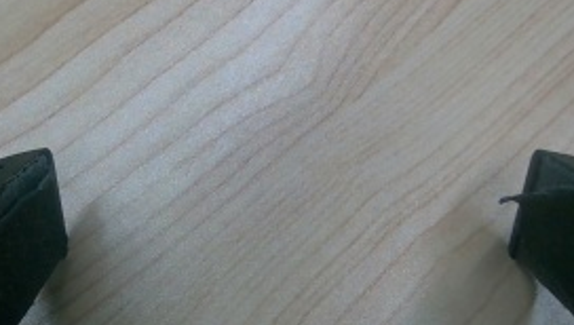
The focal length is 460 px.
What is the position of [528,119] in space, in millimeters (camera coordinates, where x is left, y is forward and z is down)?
(-61, 121, -11)

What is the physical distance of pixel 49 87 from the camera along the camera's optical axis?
0.112m

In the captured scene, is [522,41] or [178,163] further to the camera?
[522,41]

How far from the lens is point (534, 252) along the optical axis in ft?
0.288

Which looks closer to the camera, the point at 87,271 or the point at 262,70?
the point at 87,271

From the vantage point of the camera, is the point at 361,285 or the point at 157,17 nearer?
the point at 361,285

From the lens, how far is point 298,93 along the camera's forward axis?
119 millimetres

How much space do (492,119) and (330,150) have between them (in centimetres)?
4.3

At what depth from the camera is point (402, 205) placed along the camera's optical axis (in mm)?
108

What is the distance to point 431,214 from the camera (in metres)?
0.107

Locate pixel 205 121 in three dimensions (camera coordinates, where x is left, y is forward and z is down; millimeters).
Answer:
(20, 114, -10)

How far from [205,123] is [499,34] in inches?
3.34

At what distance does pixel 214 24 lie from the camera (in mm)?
126

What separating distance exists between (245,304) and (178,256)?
18mm

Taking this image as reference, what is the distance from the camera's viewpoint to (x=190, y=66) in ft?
0.393

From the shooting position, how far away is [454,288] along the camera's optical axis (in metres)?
0.102

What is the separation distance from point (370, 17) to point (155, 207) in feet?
0.259

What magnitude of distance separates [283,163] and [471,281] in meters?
0.050

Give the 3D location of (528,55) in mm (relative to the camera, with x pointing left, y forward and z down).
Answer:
(-64, 127, -28)

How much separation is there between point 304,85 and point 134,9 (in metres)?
0.051

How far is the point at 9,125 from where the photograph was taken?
0.109m
